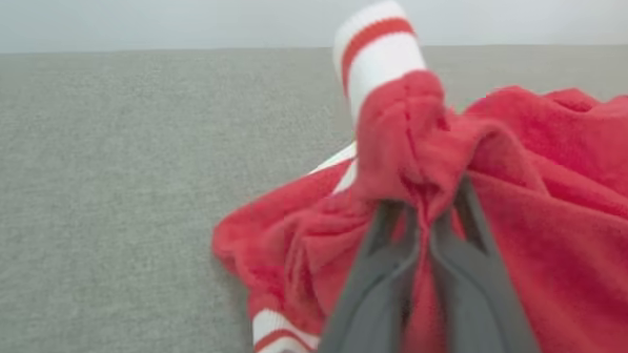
Query: Camera-to-pixel (527, 5) range?
(A) 308 mm
(B) 628 mm
(C) 151 mm
(D) 1278 mm
Result: (B)
Query: Looking at this photo, is pixel (211, 344) or pixel (244, 103) farther from where the picture was taken?
(A) pixel (211, 344)
(B) pixel (244, 103)
Result: (B)
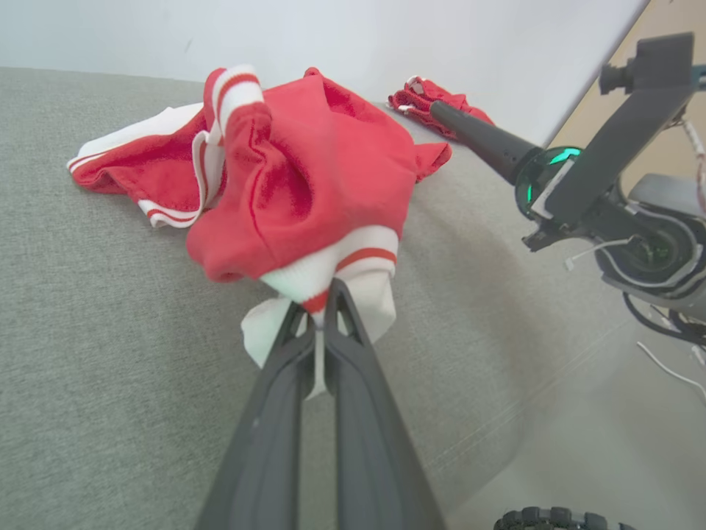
Query: Camera-to-pixel (153, 165) range?
(A) 227 mm
(B) 398 mm
Result: (A)
Query: Looking at this photo, is pixel (8, 347) or pixel (516, 380) farther from where the picture was taken?
(A) pixel (516, 380)
(B) pixel (8, 347)
Result: (A)
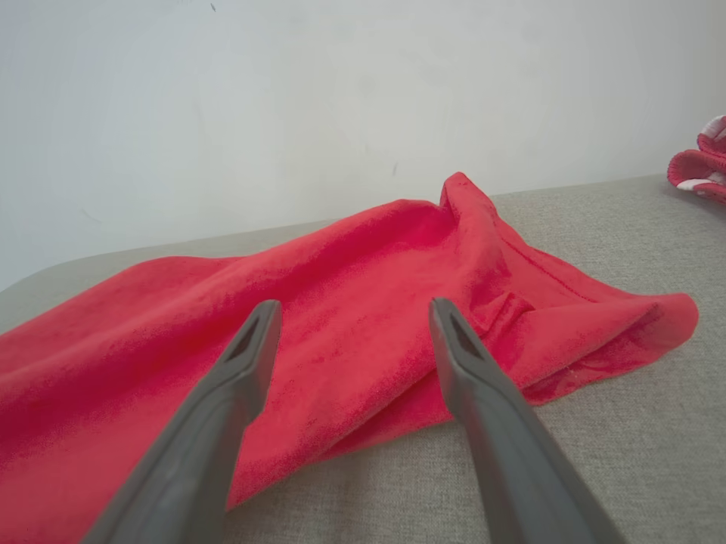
Query: Camera-to-pixel (367, 80) range?
(A) 180 mm
(B) 817 mm
(C) 298 mm
(D) 493 mm
Result: (D)
Query: Looking at this photo, is pixel (274, 447) or pixel (305, 146) farther from where the picture was taken?
(A) pixel (274, 447)
(B) pixel (305, 146)
Result: (B)
